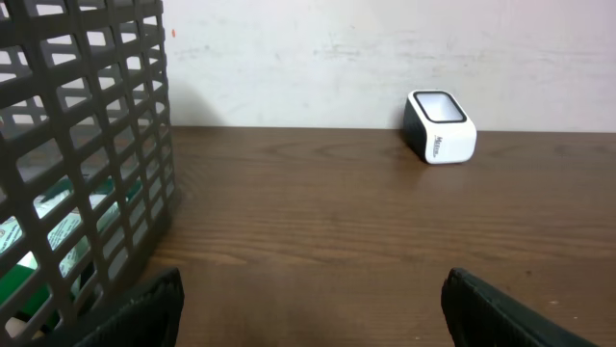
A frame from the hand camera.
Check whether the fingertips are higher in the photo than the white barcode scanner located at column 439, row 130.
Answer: No.
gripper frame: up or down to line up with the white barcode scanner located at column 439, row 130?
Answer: For pointing at the white barcode scanner located at column 439, row 130, the required vertical shift in the gripper's frame is down.
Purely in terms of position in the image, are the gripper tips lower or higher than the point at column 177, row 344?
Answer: The gripper tips are higher in the image.
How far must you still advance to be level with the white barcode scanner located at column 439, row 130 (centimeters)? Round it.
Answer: 39cm.
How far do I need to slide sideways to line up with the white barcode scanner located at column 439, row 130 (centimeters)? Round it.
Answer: Roughly 20cm right for the white barcode scanner located at column 439, row 130.
